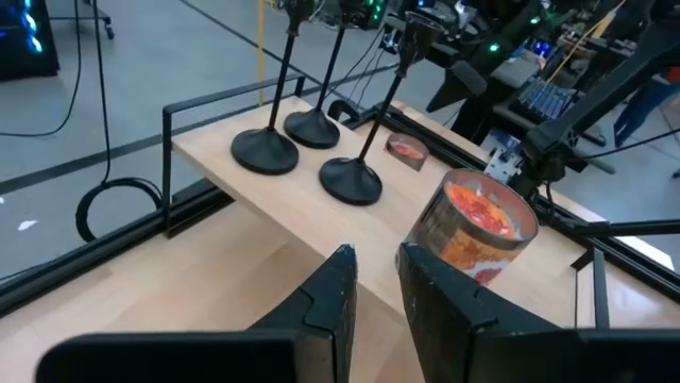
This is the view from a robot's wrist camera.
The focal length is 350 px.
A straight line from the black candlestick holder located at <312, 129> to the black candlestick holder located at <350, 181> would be 88 mm long.
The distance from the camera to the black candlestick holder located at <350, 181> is 343 mm.
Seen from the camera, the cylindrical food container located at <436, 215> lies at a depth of 238 mm.
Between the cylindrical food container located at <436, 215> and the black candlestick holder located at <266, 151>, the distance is 178 mm.
